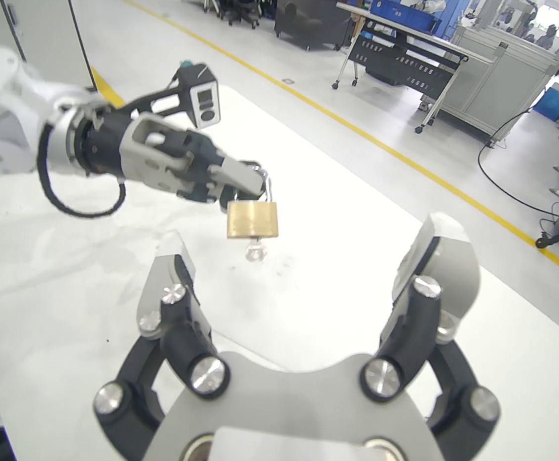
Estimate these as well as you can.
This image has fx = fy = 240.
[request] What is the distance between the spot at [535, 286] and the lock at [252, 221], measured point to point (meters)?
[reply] 1.90
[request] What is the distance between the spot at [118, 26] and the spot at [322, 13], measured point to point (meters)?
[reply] 3.02
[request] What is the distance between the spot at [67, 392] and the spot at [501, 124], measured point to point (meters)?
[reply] 3.47
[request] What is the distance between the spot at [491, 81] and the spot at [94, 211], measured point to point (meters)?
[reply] 3.34
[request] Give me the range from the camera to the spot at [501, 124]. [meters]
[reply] 2.20
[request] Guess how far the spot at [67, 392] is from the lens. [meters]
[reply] 0.23
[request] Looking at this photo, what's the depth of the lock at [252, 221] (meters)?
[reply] 0.20
